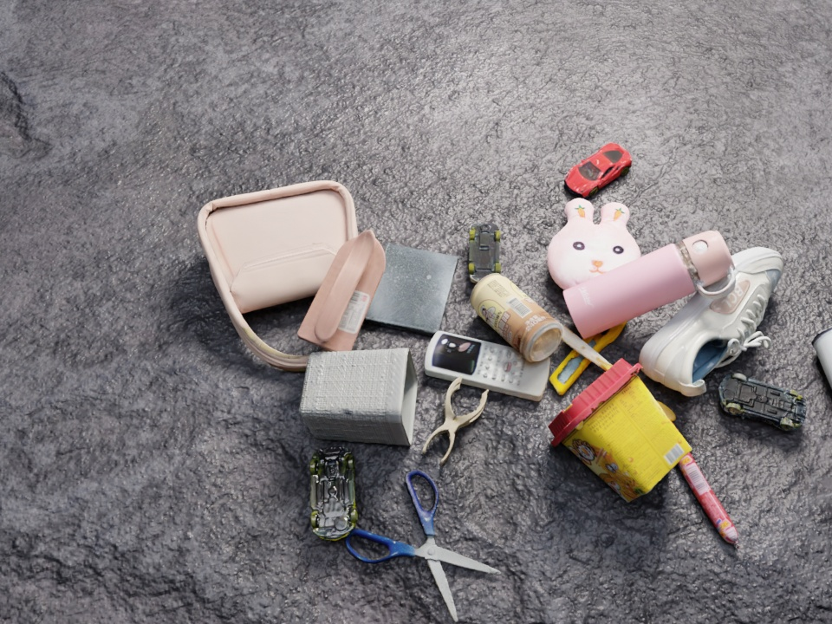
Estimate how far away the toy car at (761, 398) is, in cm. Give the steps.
Opposite edges: (718, 388), (805, 417)
Physical size ≈ 10.9 cm
Size in pixels = √((805 − 718)² + (417 − 388)²) = 92 px
Focal length ≈ 800 px
Distance from the camera = focal length × physical size ÷ size in pixels = 800 × 10.9 ÷ 92 = 94.8 cm
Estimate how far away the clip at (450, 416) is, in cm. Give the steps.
Opposite edges: (457, 377), (425, 452)
Physical size ≈ 9.5 cm
Size in pixels = √((457 − 425)² + (452 − 377)²) = 82 px
Distance from the camera = focal length × physical size ÷ size in pixels = 800 × 9.5 ÷ 82 = 92.7 cm
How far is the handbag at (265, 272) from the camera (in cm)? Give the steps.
Opposite edges: (291, 184), (291, 371)
Physical size ≈ 23.1 cm
Size in pixels = 371 − 184 = 187 px
Distance from the camera = focal length × physical size ÷ size in pixels = 800 × 23.1 ÷ 187 = 98.8 cm
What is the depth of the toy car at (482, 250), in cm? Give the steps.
Opposite edges: (478, 224), (478, 281)
Physical size ≈ 7.4 cm
Size in pixels = 281 − 224 = 57 px
Distance from the camera = focal length × physical size ÷ size in pixels = 800 × 7.4 ÷ 57 = 103.9 cm
